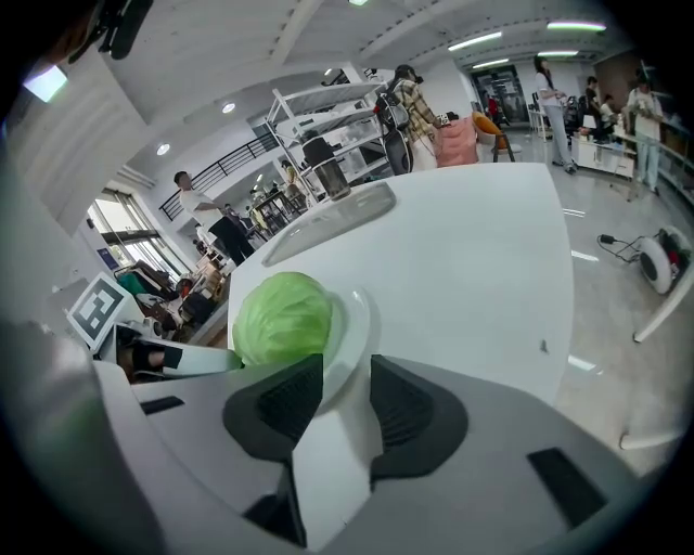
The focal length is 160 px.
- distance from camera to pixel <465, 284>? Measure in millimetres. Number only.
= 116
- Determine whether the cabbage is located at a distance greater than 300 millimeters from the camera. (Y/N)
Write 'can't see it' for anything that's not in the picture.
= N
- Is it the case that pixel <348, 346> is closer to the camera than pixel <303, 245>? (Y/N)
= Y
